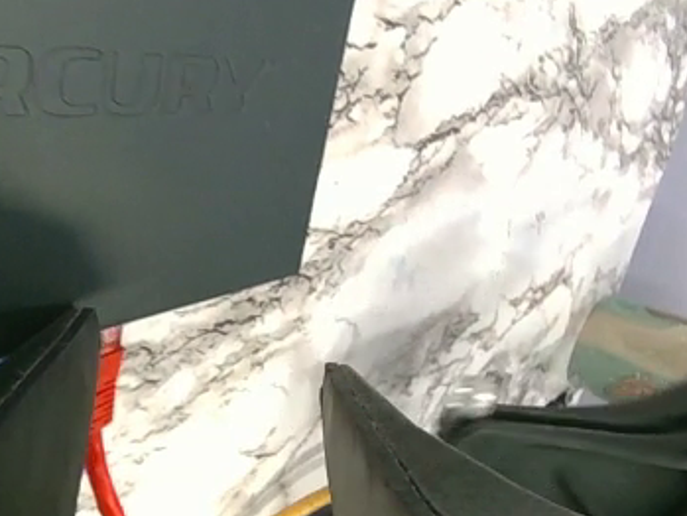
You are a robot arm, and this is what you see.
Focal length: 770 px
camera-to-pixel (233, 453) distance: 260 millimeters
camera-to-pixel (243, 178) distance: 172 millimeters
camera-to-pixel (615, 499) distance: 267 millimeters
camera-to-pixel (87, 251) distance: 141 millimeters
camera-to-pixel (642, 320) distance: 598 millimeters
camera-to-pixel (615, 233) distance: 577 millimeters
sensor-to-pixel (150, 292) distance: 160 millimeters
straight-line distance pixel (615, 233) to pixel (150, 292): 478 millimeters
